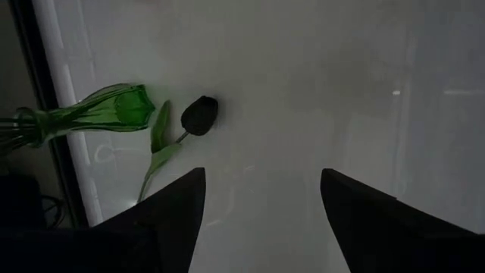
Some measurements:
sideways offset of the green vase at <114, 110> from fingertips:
Left 16 centimetres.
